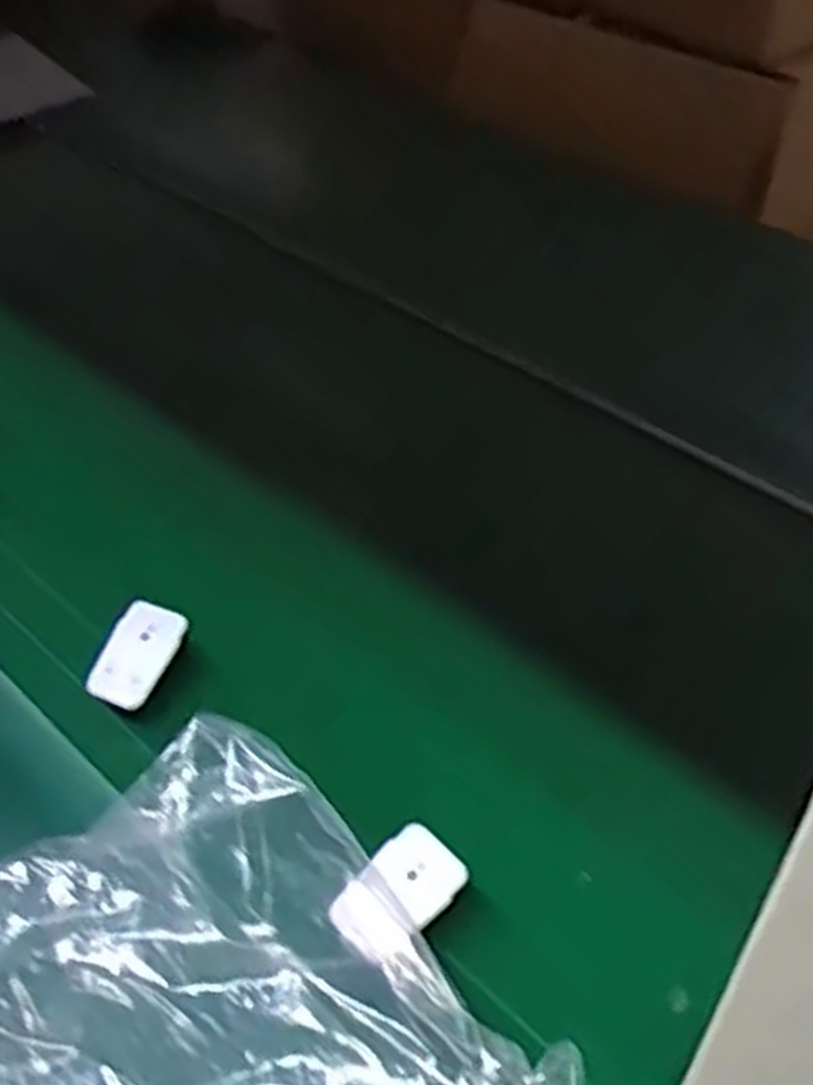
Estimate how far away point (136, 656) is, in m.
0.672
